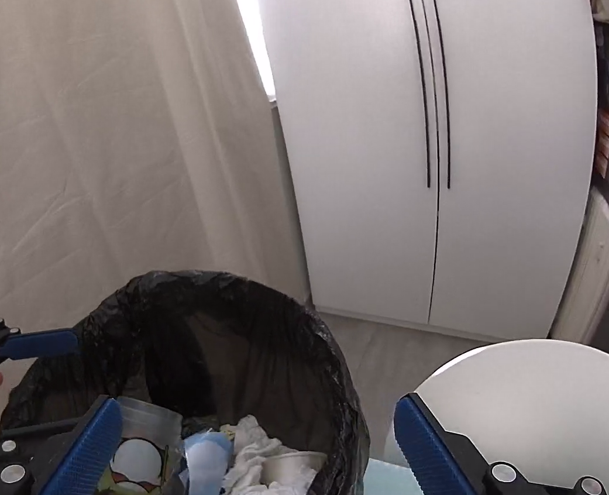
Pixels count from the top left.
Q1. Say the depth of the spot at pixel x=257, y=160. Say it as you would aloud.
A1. One hundred five centimetres

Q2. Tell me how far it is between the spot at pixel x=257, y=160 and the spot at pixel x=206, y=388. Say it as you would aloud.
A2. Eighty-three centimetres

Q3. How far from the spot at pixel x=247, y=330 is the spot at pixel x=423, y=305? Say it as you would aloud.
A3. One hundred sixteen centimetres

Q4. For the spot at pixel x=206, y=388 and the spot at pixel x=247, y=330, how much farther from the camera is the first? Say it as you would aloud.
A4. Five centimetres

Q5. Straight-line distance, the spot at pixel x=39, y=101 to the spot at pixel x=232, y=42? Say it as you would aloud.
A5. Sixty-one centimetres

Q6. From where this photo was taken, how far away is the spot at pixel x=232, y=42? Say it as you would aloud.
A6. Eighty-nine centimetres

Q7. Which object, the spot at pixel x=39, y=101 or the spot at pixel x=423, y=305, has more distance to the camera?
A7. The spot at pixel x=423, y=305

